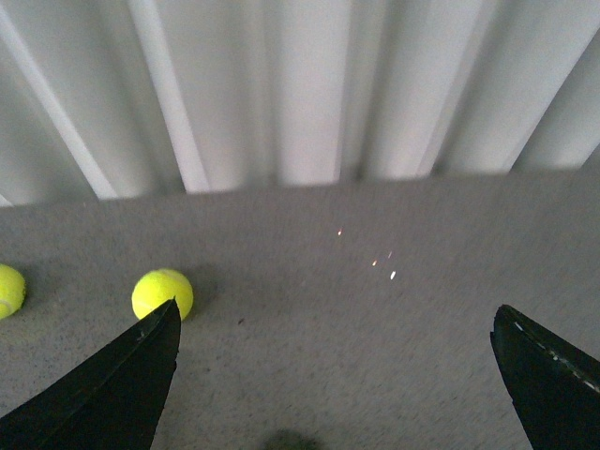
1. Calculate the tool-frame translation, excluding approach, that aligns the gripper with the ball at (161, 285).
Left by 172 mm and down by 207 mm.
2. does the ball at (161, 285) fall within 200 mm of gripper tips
No.
